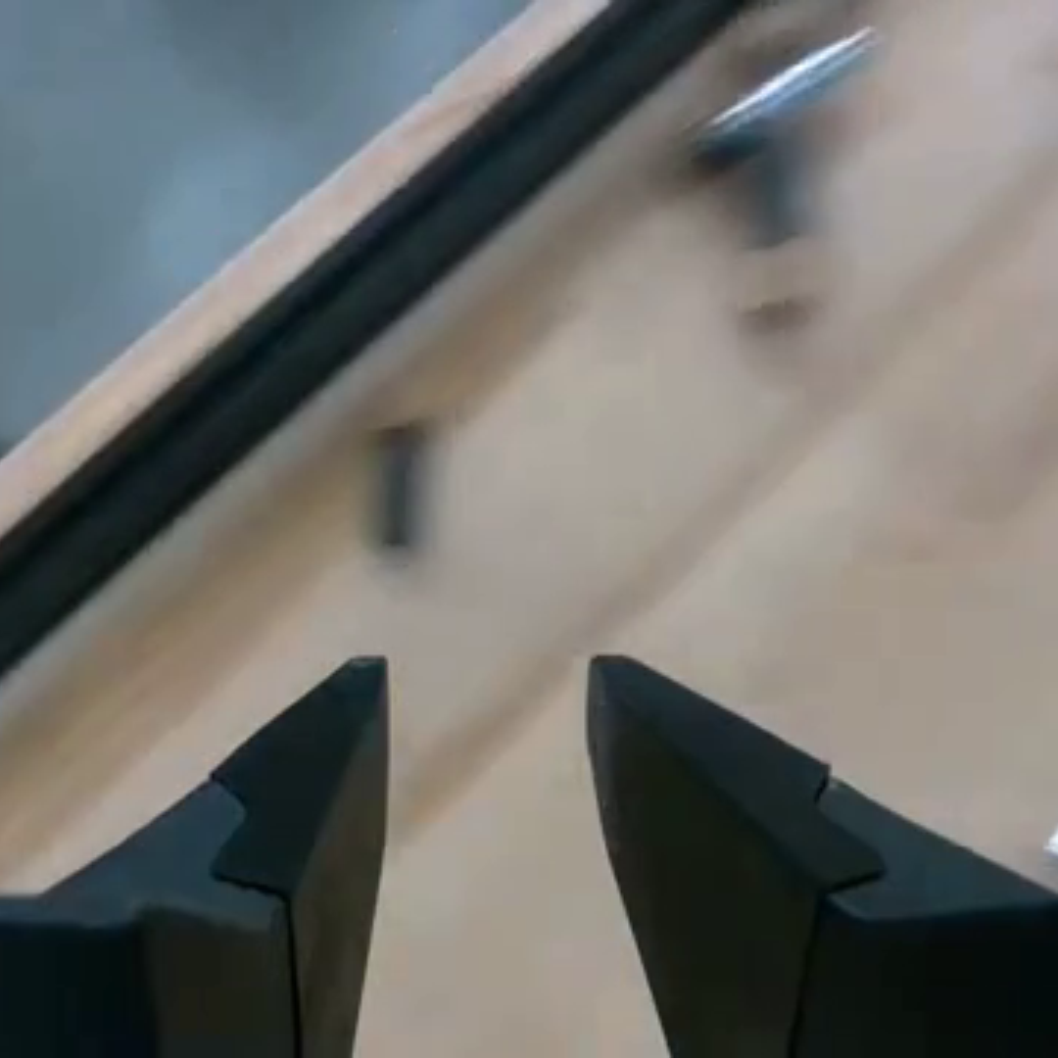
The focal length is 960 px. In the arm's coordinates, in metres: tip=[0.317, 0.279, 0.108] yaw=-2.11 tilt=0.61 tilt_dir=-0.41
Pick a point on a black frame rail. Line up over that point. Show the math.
Black frame rail: pixel (204, 442)
Spot straight below the gripper: (508, 746)
Error right in the picture ≈ -0.073 m
Error up in the picture ≈ 0.074 m
Picture right, in the arm's axes = (cos(yaw), sin(yaw)) = (cos(-2.11), sin(-2.11)) = (-0.513, -0.858)
Picture up, in the arm's axes = (-sin(yaw), cos(yaw)) = (0.858, -0.513)
Move = error right · picture right + error up · picture up = -0.073 · (-0.513, -0.858) + 0.074 · (0.858, -0.513) = (0.101, 0.025) m
Goal = tip + move = (0.317, 0.279) + (0.101, 0.025) = (0.418, 0.304) m
Distance to move = √(0.101² + 0.025²) = 0.104 m
Lined up to begin with (within 0.02 m)? 0.104 ≥ 0.02, so no
